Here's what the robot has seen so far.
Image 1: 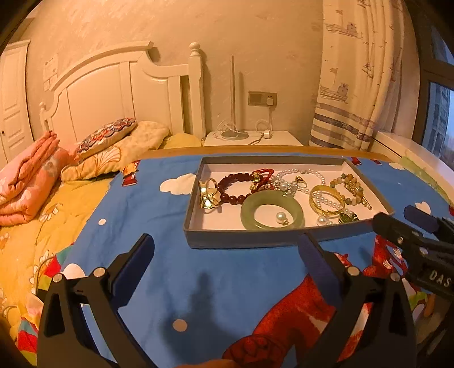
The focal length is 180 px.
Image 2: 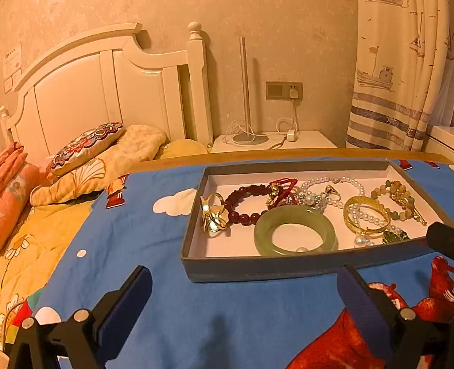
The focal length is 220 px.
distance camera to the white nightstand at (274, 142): 36.1 inches.
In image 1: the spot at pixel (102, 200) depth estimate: 9.9 inches.
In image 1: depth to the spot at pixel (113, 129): 27.6 inches.
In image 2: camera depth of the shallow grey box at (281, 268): 6.6 inches.
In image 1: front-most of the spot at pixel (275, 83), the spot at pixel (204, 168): The spot at pixel (204, 168).
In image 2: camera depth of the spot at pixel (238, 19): 32.4 inches.
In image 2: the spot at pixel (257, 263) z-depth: 6.5 inches.
